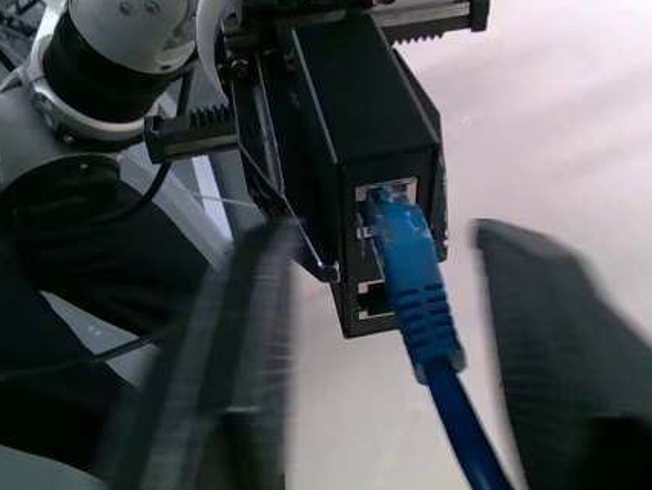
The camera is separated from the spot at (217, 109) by seventeen centimetres.
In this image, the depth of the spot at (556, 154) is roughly thirty-two centimetres.
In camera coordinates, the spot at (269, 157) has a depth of thirteen centimetres.
